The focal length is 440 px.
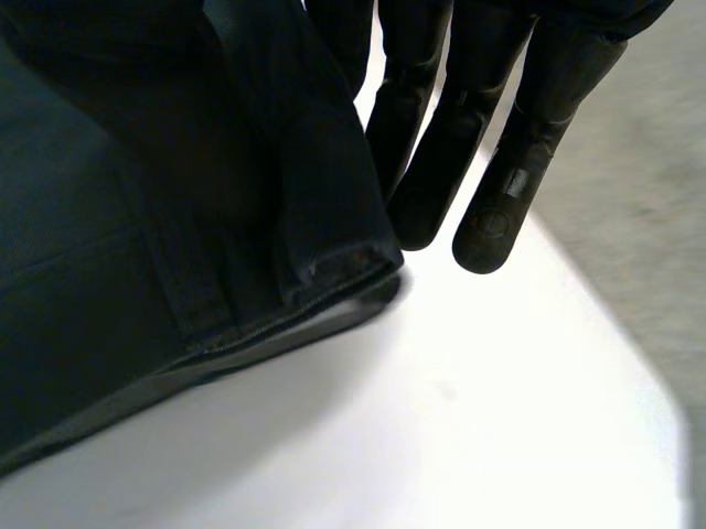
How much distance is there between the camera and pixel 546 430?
33.4 cm

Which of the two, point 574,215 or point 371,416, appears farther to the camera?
point 574,215

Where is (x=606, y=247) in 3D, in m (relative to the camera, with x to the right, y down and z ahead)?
(0.334, -0.018, 0.560)

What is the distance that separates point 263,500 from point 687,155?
0.563 metres

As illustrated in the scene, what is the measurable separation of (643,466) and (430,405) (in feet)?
0.912

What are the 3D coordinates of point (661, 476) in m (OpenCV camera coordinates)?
(0.300, 0.208, 0.414)

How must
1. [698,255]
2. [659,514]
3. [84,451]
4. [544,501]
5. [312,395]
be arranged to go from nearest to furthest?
[84,451]
[312,395]
[544,501]
[659,514]
[698,255]

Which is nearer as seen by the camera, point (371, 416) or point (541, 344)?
point (371, 416)

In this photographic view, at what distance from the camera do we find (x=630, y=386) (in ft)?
1.591

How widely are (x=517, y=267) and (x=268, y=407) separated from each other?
13.62 inches

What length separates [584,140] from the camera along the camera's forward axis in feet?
1.787

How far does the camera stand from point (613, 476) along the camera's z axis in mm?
358

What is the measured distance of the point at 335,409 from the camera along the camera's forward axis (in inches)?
9.04

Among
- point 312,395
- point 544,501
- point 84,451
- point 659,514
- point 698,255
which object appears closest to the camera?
point 84,451

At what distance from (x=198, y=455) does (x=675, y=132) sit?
1.900 ft

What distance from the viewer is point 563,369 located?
0.403 metres

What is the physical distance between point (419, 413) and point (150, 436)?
0.505 ft

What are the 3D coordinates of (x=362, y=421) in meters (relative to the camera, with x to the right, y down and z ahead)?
(0.007, 0.087, 0.236)

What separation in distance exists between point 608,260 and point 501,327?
11.32 inches

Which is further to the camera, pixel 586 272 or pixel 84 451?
pixel 586 272

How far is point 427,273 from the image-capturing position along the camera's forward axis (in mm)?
348

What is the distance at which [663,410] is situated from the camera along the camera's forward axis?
0.510 metres

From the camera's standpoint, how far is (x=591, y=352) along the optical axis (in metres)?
0.469
